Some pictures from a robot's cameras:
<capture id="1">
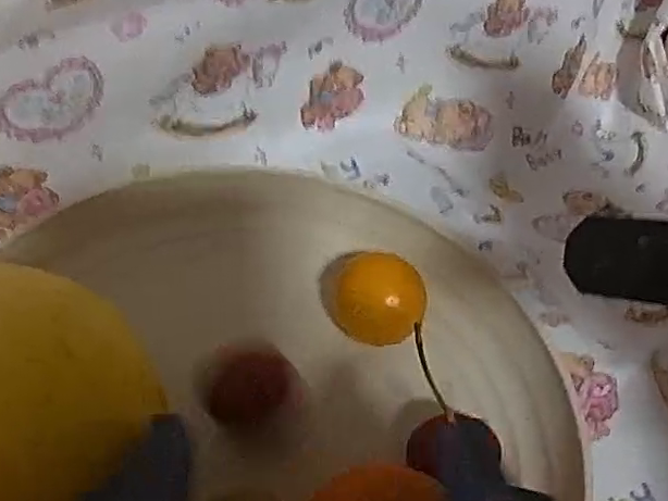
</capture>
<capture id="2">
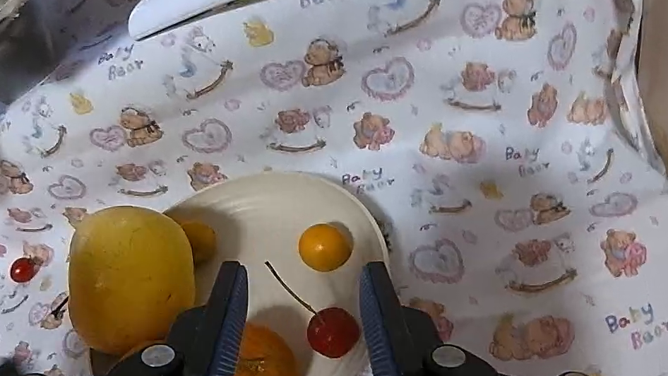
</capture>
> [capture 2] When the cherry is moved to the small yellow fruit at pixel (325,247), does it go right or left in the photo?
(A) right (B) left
(A)
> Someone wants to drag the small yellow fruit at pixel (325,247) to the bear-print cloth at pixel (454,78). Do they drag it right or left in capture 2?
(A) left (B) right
(B)
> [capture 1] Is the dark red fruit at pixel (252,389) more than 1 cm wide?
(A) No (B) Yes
(B)
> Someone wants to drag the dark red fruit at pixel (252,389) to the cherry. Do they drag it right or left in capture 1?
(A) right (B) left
(A)
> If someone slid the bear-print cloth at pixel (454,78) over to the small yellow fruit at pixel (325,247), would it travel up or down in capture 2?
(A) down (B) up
(A)
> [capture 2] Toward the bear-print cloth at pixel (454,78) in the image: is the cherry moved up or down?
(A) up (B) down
(A)
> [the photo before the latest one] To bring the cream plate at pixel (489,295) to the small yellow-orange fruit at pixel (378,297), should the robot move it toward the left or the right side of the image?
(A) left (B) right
(A)
